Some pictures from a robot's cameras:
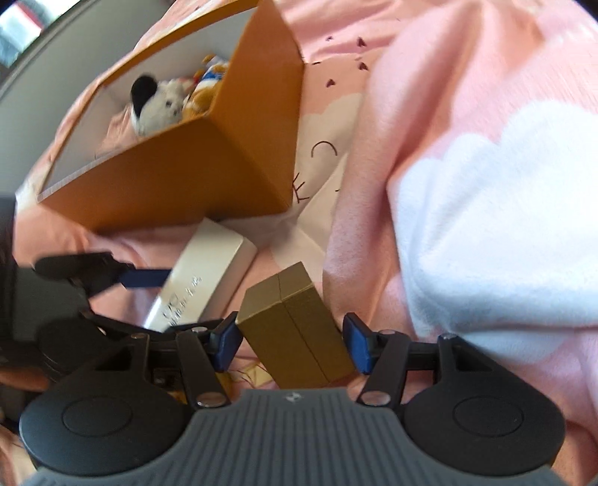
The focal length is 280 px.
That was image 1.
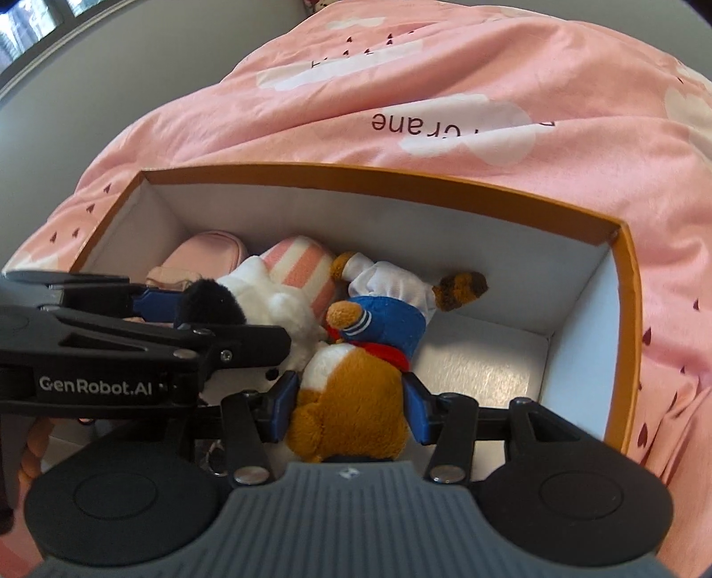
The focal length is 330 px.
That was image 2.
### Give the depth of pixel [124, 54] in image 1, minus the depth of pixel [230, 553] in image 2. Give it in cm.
111.0 centimetres

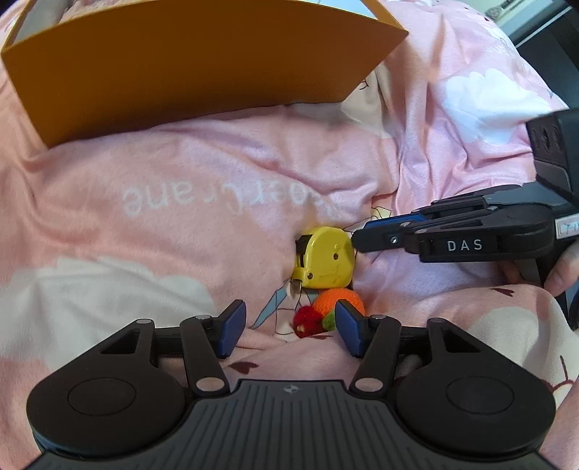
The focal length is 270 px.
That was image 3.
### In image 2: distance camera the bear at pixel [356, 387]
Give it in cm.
12.0 centimetres

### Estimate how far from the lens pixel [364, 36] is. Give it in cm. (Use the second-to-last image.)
46.1 centimetres

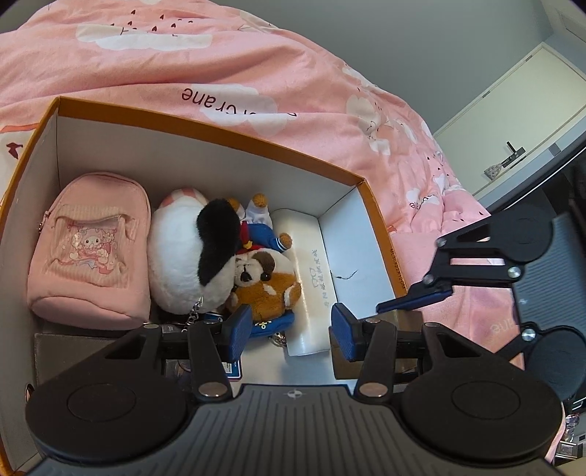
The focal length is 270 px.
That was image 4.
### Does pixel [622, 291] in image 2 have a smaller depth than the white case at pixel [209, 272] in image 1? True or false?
true

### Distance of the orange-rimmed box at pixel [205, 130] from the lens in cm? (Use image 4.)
17.7 centimetres

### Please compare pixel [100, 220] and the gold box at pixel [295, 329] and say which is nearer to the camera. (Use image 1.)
the gold box at pixel [295, 329]

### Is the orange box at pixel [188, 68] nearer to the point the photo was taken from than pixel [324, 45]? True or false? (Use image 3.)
true

